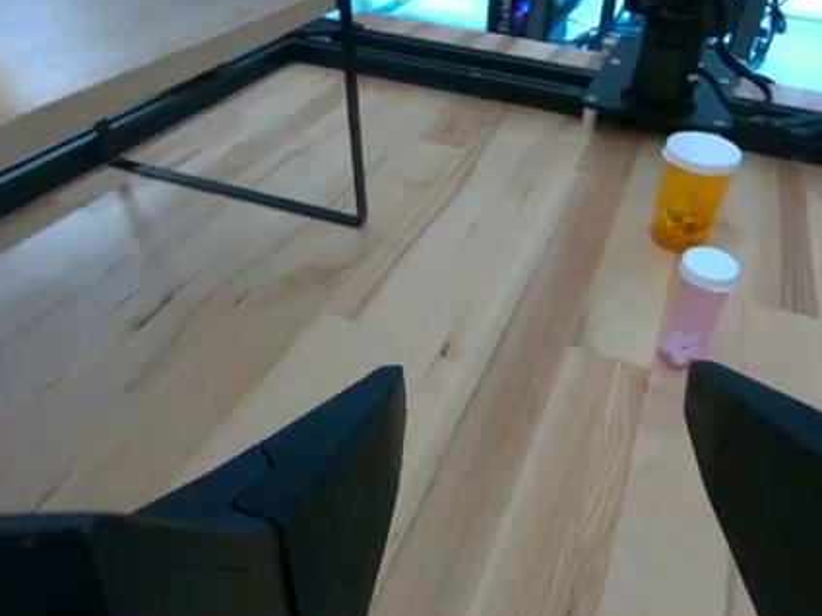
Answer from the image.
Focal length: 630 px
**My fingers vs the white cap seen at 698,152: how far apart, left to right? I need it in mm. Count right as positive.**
118

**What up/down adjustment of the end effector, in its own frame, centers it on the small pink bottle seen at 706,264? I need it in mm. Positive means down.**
37

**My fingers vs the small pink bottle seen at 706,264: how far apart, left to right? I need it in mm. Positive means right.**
92

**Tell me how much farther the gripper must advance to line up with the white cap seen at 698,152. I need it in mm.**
290

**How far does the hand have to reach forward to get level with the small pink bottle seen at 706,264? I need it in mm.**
184

